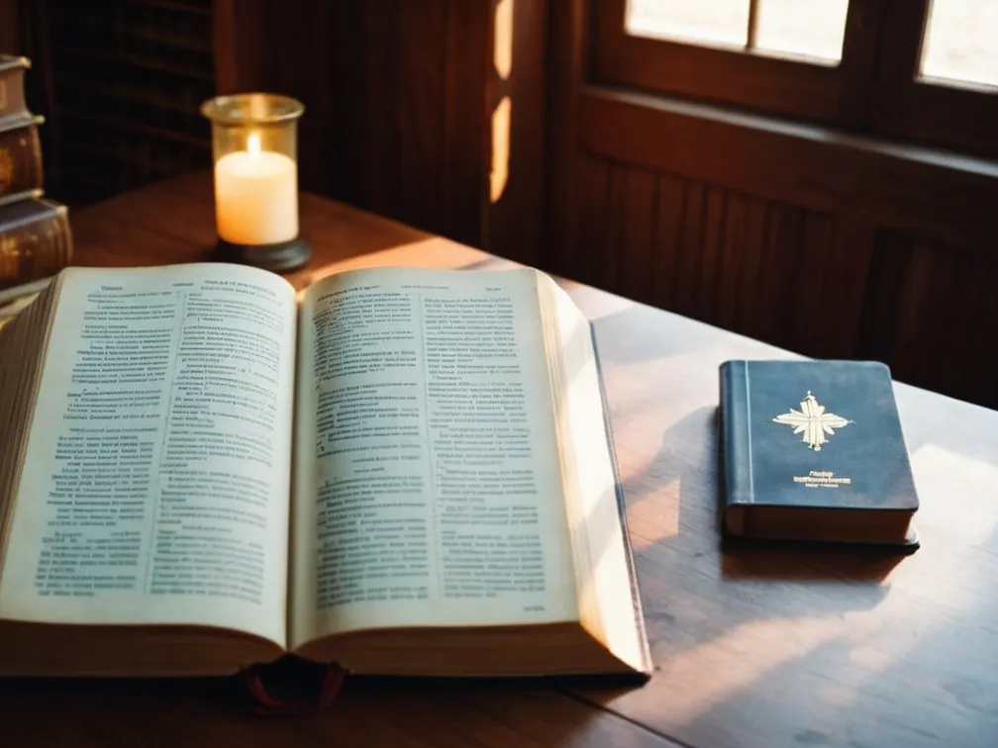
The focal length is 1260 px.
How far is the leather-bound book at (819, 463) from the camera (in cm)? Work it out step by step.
Endpoints: (719, 454), (908, 454)
Real span: about 14.0 cm
Span in the image = 908 - 719 = 189 px
Depth = focal length * real span / span in the image = 1260 * 14.0 / 189 = 93.3 cm
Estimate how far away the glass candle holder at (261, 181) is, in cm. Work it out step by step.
Endpoints: (254, 92), (261, 268)
Real span: about 18.8 cm
Span in the image = sqrt((261 - 254)^2 + (268 - 92)^2) = 176 px
Depth = focal length * real span / span in the image = 1260 * 18.8 / 176 = 134.6 cm
